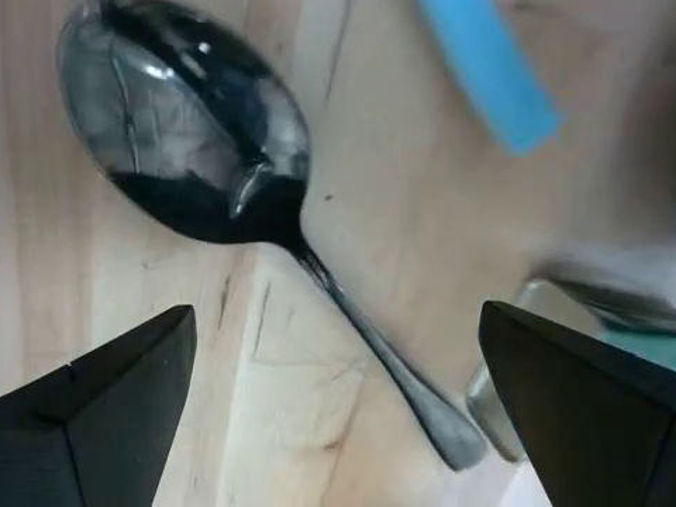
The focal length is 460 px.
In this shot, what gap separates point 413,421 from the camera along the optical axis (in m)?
0.18

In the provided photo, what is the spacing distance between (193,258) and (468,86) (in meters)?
0.08

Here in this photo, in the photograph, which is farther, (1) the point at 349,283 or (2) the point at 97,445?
(1) the point at 349,283

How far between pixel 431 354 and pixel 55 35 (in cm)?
14.3

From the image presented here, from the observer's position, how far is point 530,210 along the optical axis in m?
0.15

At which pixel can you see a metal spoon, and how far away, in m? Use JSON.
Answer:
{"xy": [189, 148], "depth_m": 0.097}

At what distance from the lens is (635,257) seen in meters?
0.17

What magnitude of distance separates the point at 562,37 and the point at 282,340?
0.385 feet

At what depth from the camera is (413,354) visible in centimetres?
16.2

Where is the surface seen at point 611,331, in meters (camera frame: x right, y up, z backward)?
(0.081, -0.023, -0.142)

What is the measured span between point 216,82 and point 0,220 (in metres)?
0.07

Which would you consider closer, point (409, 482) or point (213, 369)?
point (213, 369)

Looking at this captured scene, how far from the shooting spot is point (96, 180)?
10.9 centimetres

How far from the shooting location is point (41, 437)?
0.05 m

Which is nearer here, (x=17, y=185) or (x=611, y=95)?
(x=17, y=185)

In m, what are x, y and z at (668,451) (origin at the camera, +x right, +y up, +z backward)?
(0.046, -0.028, -0.067)

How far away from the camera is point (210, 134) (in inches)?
3.79

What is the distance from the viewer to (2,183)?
0.10 meters
